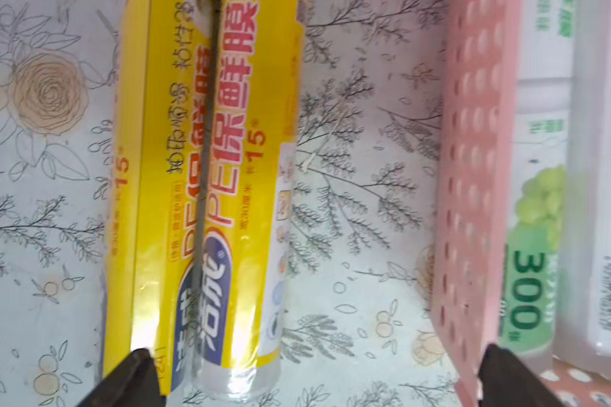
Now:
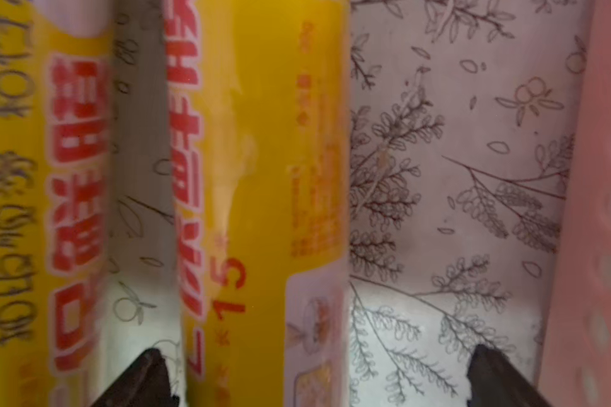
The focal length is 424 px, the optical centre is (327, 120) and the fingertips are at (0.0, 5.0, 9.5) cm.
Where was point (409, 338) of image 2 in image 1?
[360, 212]
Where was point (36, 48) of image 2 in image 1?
[193, 40]
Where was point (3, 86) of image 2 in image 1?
[181, 55]
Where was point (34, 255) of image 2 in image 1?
[185, 132]
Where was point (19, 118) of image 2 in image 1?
[185, 69]
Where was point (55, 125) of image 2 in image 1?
[196, 74]
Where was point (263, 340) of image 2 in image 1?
[269, 171]
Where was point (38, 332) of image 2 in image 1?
[183, 170]
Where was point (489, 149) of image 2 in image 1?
[400, 101]
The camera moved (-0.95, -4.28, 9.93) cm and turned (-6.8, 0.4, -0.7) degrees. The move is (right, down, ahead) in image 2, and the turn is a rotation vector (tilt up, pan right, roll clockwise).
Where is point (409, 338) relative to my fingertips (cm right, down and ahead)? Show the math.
In image 1: (360, 212)
Lens distortion: small
With the camera's turn undone = (360, 212) rotated by (6.8, -0.4, 0.7) degrees = (356, 161)
Disparity in y = 161 - 338 = -177 px
Pixels from centre = 161 - 120 = 41 px
Depth = (focal length · move down - pixels from centre · move ahead) / disparity = (424 · (-4.28) - 41 · 9.93) / (-177) = (-1814.72 - 407.13) / (-177) = -2221.85 / (-177) = 12.6 cm
Right of the camera ≈ 2.4 cm
Down from the camera ≈ 6.0 cm
Offset = (right, down, depth) - fingertips = (2.4, 6.0, 12.6) - (0.0, 5.0, 9.5) = (2.4, 1.0, 3.1) cm
If I closed now, would that point be between the fingertips? no
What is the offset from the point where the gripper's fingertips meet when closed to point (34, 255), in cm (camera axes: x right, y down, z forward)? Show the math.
In image 1: (185, 132)
Lens distortion: small
With the camera's turn undone = (185, 132) rotated by (6.8, -0.4, 0.7) degrees = (181, 80)
Disparity in y = 80 - 255 = -175 px
Pixels from centre = 80 - 120 = -40 px
Depth = (focal length · move down - pixels from centre · move ahead) / disparity = (424 · (-4.28) - (-40) · 9.93) / (-175) = (-1814.72 - (-397.2)) / (-175) = -1417.52 / (-175) = 8.1 cm
Right of the camera ≈ -5.6 cm
Down from the camera ≈ 2.4 cm
Offset = (right, down, depth) - fingertips = (-5.6, 2.4, 8.1) - (0.0, 5.0, 9.5) = (-5.6, -2.6, -1.4) cm
If I closed now, would that point be between the fingertips? no
